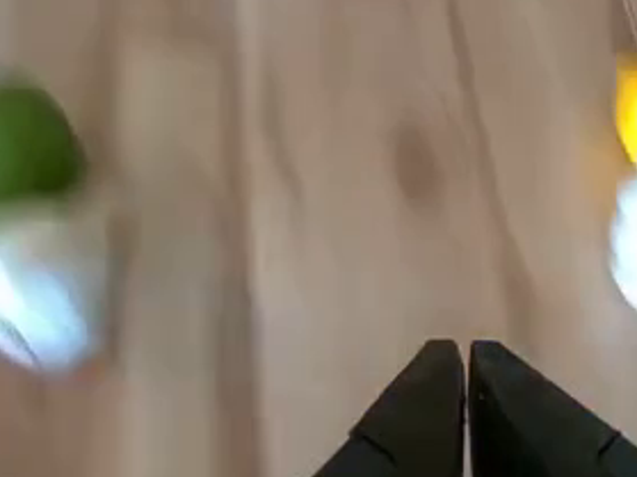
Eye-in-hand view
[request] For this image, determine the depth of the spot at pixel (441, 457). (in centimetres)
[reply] About 6.7 cm.
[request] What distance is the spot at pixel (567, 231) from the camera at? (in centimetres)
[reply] About 27.7 cm.
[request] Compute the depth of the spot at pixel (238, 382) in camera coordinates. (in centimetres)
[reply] About 24.4 cm.
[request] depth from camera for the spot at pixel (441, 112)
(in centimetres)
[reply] About 29.5 cm.
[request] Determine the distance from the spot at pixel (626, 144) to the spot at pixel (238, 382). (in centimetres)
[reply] About 17.5 cm.
